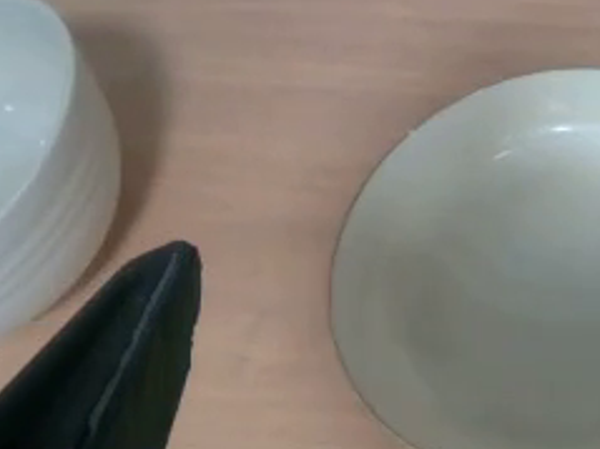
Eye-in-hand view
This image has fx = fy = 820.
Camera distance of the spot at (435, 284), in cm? Around 28.8cm.
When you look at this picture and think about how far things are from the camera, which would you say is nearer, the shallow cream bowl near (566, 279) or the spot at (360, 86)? The shallow cream bowl near (566, 279).
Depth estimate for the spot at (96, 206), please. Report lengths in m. Around 0.313m.
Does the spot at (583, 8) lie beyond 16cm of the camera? Yes.
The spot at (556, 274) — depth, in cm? Around 27.2cm.
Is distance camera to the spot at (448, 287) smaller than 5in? No.
